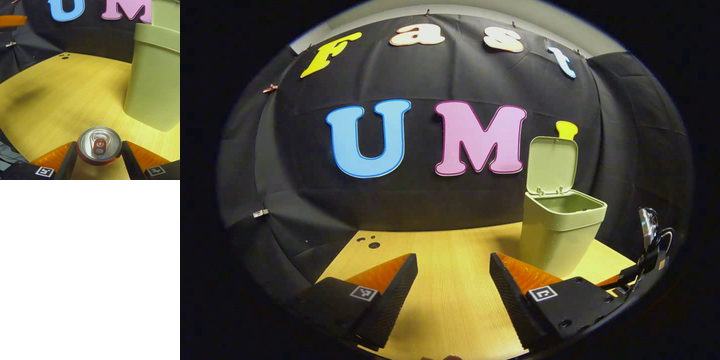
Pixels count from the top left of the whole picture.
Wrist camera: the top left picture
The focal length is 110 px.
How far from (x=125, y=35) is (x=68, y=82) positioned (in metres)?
0.416

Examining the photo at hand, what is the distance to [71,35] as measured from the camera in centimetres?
66.2

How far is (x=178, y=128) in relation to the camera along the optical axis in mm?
235

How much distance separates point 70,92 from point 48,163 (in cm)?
34.9

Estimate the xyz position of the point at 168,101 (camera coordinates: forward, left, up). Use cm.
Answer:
(19.4, -17.5, -2.4)

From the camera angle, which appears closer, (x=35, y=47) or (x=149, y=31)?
(x=149, y=31)

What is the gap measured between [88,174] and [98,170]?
0.084 feet

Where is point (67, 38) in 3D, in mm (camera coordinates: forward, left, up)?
(702, 168, 431)

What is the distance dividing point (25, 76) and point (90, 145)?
2.041 feet

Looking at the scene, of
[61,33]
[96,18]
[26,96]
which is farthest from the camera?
[61,33]

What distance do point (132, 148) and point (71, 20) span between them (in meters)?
0.770

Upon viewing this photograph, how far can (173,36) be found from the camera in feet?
0.392

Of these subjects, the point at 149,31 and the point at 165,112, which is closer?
the point at 149,31

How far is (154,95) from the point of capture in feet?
0.715

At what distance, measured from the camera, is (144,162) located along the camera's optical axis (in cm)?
7.2

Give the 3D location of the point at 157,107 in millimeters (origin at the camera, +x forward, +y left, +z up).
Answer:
(225, -166, -45)

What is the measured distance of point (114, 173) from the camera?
0.161m

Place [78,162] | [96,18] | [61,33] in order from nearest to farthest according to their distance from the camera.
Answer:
[78,162]
[96,18]
[61,33]

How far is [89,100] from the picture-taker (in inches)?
14.83

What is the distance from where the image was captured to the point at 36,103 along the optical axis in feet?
1.205

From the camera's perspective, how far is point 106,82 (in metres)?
0.467

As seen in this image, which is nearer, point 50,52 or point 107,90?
point 107,90

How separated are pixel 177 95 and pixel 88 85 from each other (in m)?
0.342
